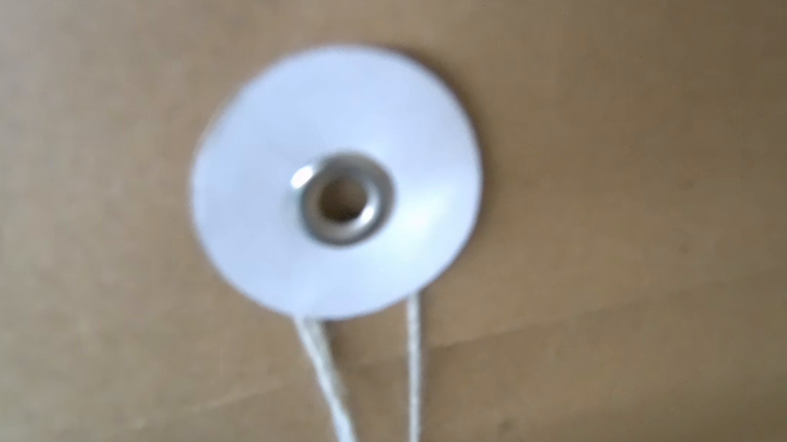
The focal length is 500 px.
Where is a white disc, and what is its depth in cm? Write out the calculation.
Position in the image: (347, 109)
Edge pixels: (205, 248), (467, 117)
Size in pixels = √((467 − 205)² + (248 − 117)²) = 293 px
Real size ≈ 3.0 cm
Depth = focal length × real size ÷ size in pixels = 500 × 3.0 ÷ 293 = 5.1 cm
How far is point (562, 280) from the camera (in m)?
0.07
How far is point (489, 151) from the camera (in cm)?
5.5
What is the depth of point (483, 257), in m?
0.06
